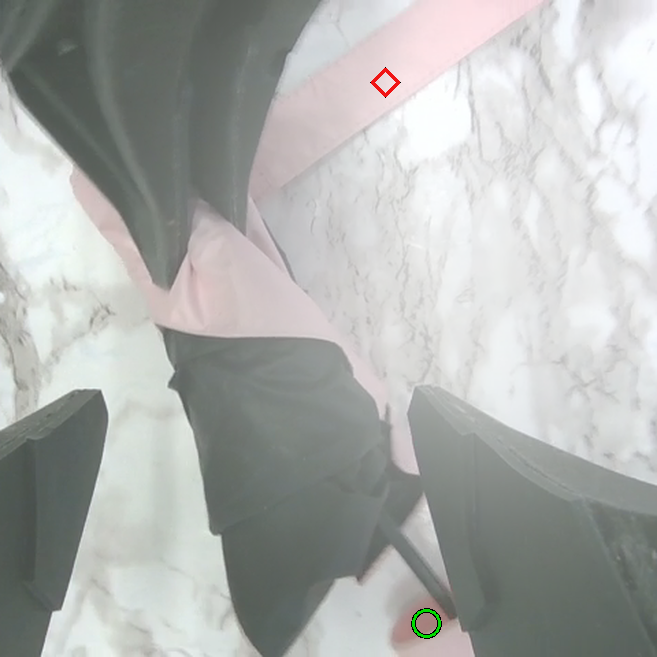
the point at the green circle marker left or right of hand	Right
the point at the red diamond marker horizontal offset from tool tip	0.05 m to the right
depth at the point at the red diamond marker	0.21 m
